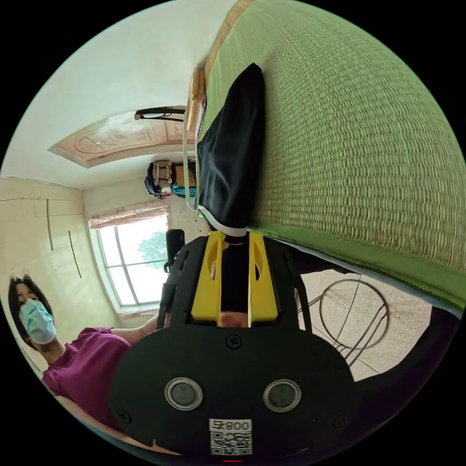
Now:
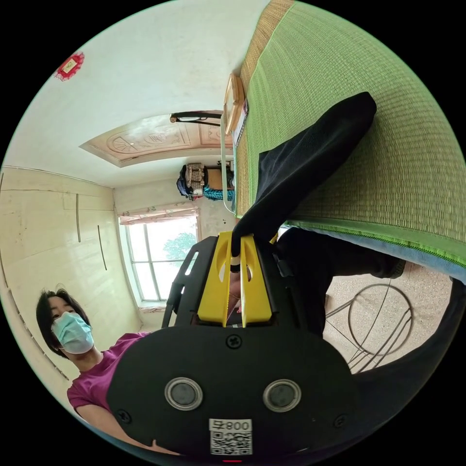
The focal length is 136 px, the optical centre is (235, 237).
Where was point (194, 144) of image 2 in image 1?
[160, 141]
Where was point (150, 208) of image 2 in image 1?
[119, 209]
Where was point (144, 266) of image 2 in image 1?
[118, 270]
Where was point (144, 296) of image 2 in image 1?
[122, 302]
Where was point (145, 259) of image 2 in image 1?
[119, 263]
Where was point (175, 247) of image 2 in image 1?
[151, 247]
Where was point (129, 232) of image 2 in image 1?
[100, 236]
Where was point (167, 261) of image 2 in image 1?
[143, 263]
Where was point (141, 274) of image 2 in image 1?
[116, 279]
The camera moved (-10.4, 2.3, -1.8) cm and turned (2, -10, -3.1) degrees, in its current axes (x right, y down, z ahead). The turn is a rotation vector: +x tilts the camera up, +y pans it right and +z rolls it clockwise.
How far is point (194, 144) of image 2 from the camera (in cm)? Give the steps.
In image 1: (160, 141)
Lens distortion: too large to triangulate
Estimated depth: about 193.1 cm
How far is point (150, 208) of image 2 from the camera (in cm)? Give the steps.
In image 1: (119, 209)
Lens distortion: too large to triangulate
Estimated depth: about 321.0 cm
